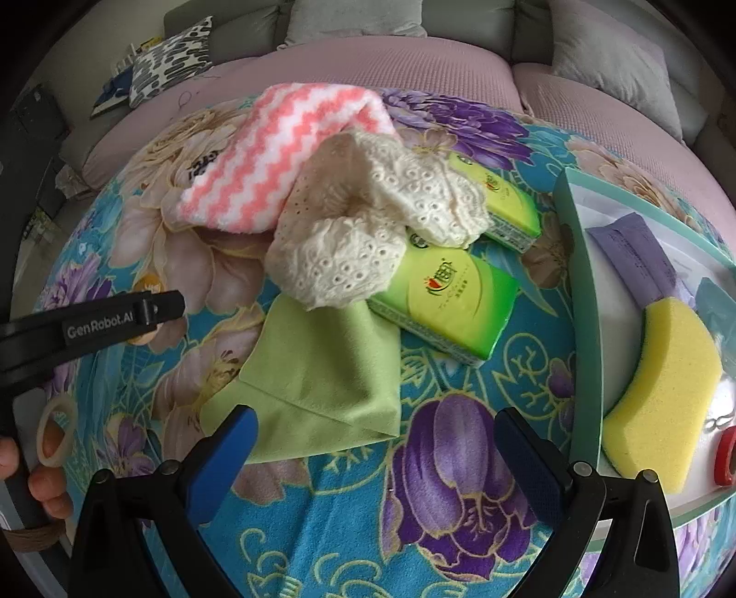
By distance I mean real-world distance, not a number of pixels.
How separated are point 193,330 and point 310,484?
4.44 inches

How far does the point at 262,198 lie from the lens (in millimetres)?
132

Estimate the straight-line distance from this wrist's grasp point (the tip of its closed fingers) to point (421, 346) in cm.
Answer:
3.4

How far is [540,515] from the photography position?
0.202 ft

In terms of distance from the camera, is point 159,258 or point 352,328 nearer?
point 352,328

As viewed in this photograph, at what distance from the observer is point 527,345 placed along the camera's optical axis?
5.06 inches

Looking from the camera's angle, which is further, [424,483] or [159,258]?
[159,258]

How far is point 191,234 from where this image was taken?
0.18 m

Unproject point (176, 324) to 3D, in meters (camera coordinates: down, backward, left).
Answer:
(0.000, -0.151, 0.127)

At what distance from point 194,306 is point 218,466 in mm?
119

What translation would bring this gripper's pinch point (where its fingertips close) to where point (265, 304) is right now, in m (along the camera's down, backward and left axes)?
(-0.048, -0.018, 0.060)

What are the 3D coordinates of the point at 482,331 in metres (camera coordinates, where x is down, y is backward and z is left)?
(0.003, -0.110, -0.045)

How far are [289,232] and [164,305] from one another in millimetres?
84

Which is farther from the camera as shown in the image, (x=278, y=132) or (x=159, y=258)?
(x=159, y=258)

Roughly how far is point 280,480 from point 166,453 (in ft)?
0.25

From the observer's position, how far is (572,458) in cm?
10.0

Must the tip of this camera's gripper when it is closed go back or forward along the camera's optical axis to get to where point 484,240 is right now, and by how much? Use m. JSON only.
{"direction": "forward", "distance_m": 0.023}

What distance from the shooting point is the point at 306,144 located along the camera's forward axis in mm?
131

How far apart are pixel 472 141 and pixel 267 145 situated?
0.17 meters

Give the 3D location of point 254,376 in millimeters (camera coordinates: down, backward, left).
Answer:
(25, -128, 58)

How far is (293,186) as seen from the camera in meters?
0.14

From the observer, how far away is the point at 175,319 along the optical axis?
5.70 inches

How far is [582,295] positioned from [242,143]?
0.20 m

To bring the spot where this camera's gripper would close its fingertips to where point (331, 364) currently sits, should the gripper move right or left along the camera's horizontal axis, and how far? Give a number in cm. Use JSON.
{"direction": "left", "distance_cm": 2.0}

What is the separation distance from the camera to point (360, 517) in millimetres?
106
